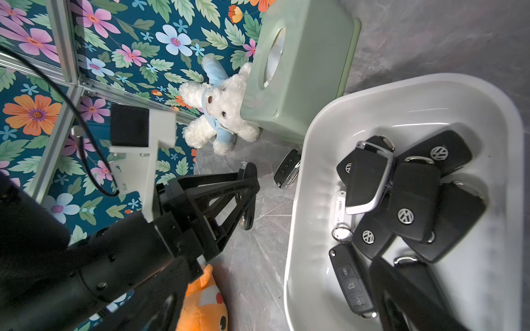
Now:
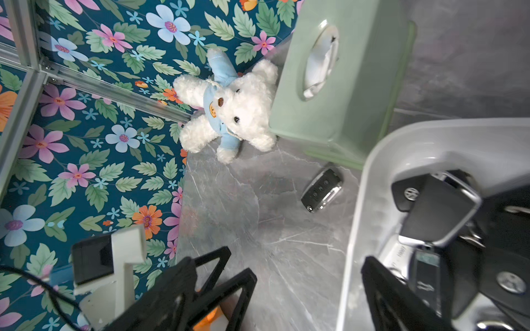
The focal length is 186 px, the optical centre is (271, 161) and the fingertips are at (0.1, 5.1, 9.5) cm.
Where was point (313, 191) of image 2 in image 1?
[281, 169]
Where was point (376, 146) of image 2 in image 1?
[313, 120]
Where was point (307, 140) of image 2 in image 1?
[263, 120]
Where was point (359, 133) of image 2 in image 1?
[307, 114]
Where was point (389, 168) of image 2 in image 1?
[331, 143]
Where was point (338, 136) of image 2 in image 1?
[281, 114]
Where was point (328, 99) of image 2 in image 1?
[275, 85]
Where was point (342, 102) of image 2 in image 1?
[283, 86]
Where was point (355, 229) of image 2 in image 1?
[298, 187]
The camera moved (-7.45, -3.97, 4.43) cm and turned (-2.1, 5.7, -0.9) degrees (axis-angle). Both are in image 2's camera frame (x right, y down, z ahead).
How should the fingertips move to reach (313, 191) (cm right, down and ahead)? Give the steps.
Same point in image 1: (281, 169)
Lens distortion: small
Corrected for the turn = (281, 169) rotated by (2.1, -5.7, 0.9) degrees = (262, 162)
Disparity in x = 262 - 313 = -51 px
Pixels from centre = 262 - 271 = -9 px
Depth = (focal length * move right - pixels from centre * move ahead) / disparity = (186 * (-7.45) - (-9) * 4.43) / (-51) = (-1385.7 - (-39.87)) / (-51) = -1345.83 / (-51) = 26.4 cm
Right of the camera: about 6.0 cm
Down from the camera: about 4.0 cm
Offset = (right, down, depth) - fingertips = (6.0, 4.0, 26.4) - (0.1, 5.1, 9.5) = (5.9, -1.1, 16.9) cm
If I closed now, would that point be between the fingertips? no
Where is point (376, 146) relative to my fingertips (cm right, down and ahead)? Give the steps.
Same point in image 1: (313, 120)
Lens distortion: small
Corrected for the turn = (313, 120) rotated by (2.1, -5.7, 0.9) degrees = (295, 114)
Disparity in x = 295 - 376 = -81 px
Pixels from centre = 295 - 271 = 24 px
Depth = (focal length * move right - pixels from centre * move ahead) / disparity = (186 * (-7.45) - 24 * 4.43) / (-81) = (-1385.7 - 106.32) / (-81) = -1492.02 / (-81) = 18.4 cm
Right of the camera = (x - centre x) * depth / focal length = (376 - 271) * 18.4 / 186 = 10.4 cm
Down from the camera = (y - centre y) * depth / focal length = (146 - 161) * 18.4 / 186 = -1.5 cm
Offset = (right, down, depth) - fingertips = (10.4, -1.5, 18.4) - (0.1, 5.1, 9.5) = (10.3, -6.6, 8.9) cm
If I closed now, would that point be between the fingertips? no
